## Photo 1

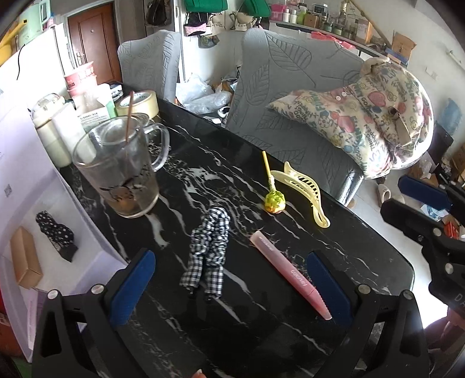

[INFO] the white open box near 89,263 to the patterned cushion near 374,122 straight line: 45.1 cm
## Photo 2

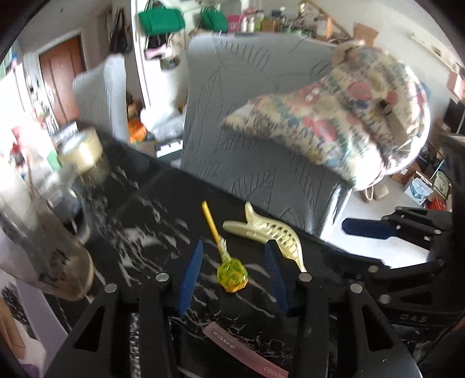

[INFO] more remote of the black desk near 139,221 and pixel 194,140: pixel 194,140
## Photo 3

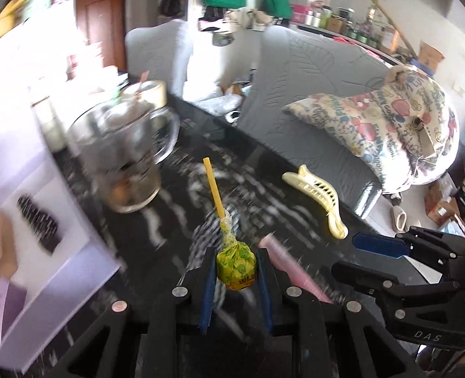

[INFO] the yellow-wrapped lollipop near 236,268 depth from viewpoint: 10.1 cm
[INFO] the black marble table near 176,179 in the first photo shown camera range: 26.1 cm
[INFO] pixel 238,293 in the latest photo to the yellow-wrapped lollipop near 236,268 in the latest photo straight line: 8.0 cm
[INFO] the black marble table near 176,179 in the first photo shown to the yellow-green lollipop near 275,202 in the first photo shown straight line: 14.4 cm
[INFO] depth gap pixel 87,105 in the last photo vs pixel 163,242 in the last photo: 11.4 cm
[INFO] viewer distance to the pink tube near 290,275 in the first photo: 16.9 cm
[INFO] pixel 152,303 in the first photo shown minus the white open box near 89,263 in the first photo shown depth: 3.3 cm
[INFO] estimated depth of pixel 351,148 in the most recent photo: 29.0 cm
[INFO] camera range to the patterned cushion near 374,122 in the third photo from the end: 24.6 cm
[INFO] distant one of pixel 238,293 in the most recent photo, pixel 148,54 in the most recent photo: pixel 148,54 in the most recent photo
